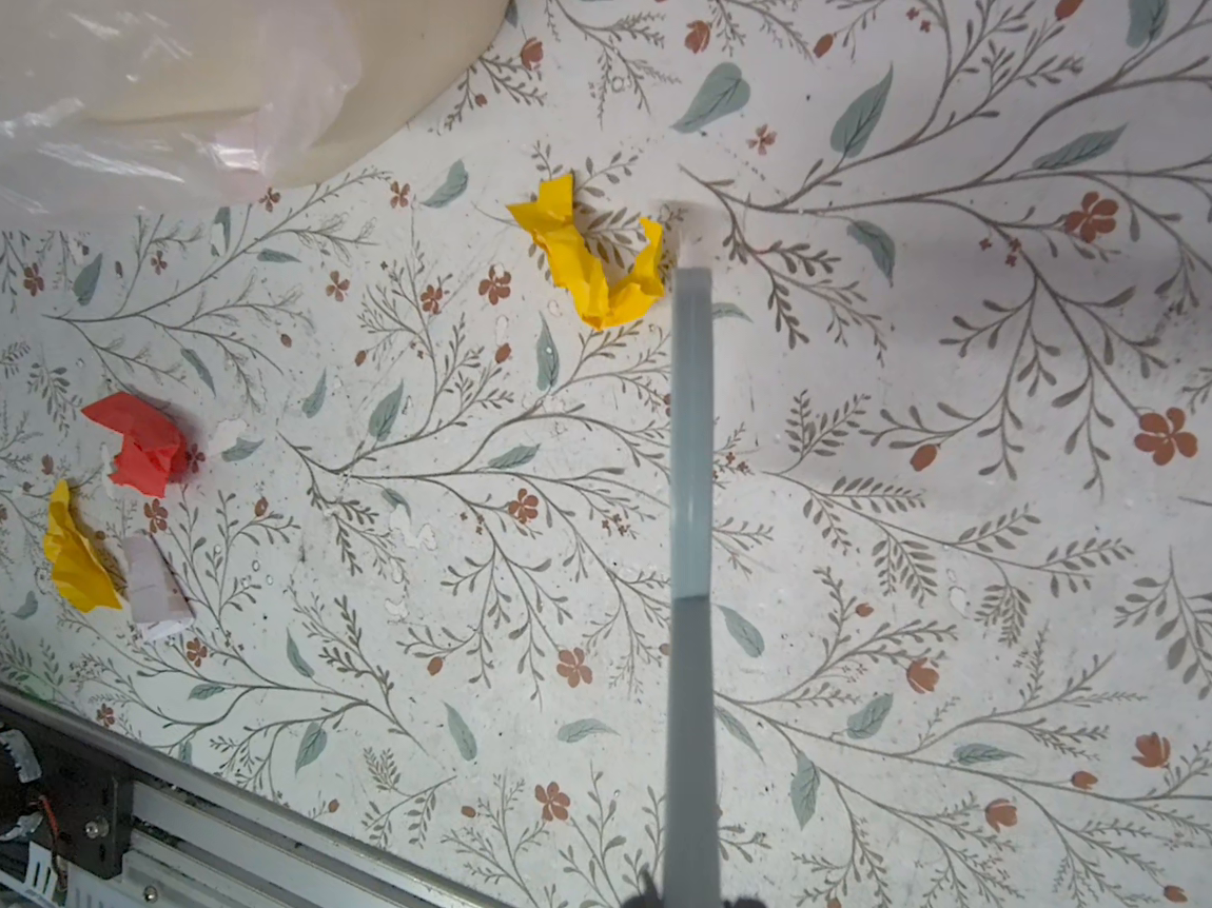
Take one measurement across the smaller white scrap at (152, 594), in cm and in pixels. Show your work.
True size ≈ 5.9 cm
Edges: (124, 539), (173, 636)
Apparent size = sqrt((173 - 124)^2 + (636 - 539)^2) = 109 px
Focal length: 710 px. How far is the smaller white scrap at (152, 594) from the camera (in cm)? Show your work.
Distance from the camera = focal length * true size / apparent size = 710 * 5.9 / 109 = 38.4 cm
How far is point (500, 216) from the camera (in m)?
0.323
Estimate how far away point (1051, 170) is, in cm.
25.0
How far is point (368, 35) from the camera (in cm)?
25.4
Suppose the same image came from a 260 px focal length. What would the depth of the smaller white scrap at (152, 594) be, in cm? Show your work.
Distance from the camera = focal length * true size / apparent size = 260 * 5.9 / 109 = 14.1 cm
